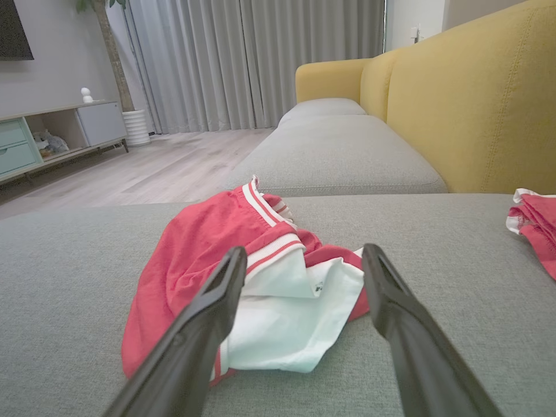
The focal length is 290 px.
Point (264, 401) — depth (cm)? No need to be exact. 18 centimetres
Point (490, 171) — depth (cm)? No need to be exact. 55 centimetres
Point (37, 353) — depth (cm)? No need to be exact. 23 centimetres
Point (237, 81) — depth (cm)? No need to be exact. 362 centimetres
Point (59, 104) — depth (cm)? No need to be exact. 270 centimetres
